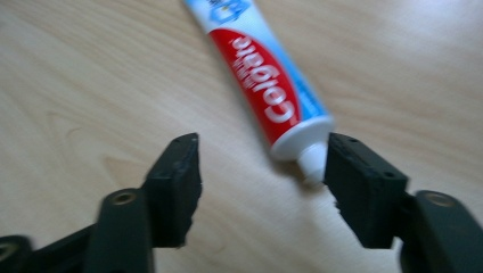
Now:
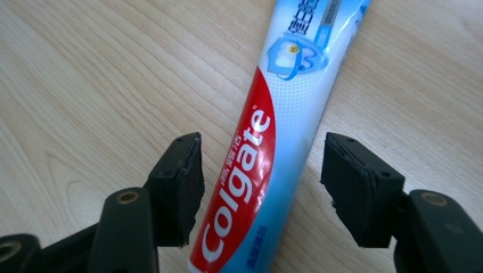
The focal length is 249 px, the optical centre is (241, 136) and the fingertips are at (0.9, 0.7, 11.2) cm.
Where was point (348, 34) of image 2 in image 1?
out of view
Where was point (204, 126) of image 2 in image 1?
[189, 73]
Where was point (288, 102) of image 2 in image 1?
[251, 24]
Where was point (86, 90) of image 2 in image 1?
[86, 63]
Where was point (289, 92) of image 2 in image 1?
[246, 21]
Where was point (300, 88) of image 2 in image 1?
[248, 16]
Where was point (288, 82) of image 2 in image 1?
[239, 19]
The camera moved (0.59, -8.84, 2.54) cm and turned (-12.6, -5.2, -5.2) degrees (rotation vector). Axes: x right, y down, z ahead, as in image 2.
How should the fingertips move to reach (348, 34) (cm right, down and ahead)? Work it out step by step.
Same point in image 1: out of view, so can't triangulate
Depth by eye ≈ 13.1 cm
Right of the camera = (x - centre x) * depth / focal length = (348 - 241) * 13.1 / 249 = 5.6 cm
Down from the camera = (y - centre y) * depth / focal length = (34 - 136) * 13.1 / 249 = -5.4 cm
Offset = (right, down, depth) - fingertips = (5.6, -5.4, 13.1) - (0.9, 0.7, 11.2) = (4.7, -6.1, 1.9) cm
Between the fingers? no
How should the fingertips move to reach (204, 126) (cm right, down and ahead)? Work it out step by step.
Same point in image 1: (189, 73)
Lens distortion: small
Without the rotation = (189, 73) rotated by (12.6, 5.2, 5.2) degrees = (218, 8)
Disparity in y = 8 - 126 = -118 px
Pixels from centre = 8 - 136 = -128 px
Depth = (focal length * move down - pixels from centre * move ahead) / disparity = (249 * (-8.84) - (-128) * 2.54) / (-118) = (-2201.16 - (-325.12)) / (-118) = -1876.04 / (-118) = 15.9 cm
Right of the camera = (x - centre x) * depth / focal length = (204 - 241) * 15.9 / 249 = -2.4 cm
Down from the camera = (y - centre y) * depth / focal length = (126 - 136) * 15.9 / 249 = -0.6 cm
Offset = (right, down, depth) - fingertips = (-2.4, -0.6, 15.9) - (0.9, 0.7, 11.2) = (-3.3, -1.3, 4.7) cm
Between the fingers? no
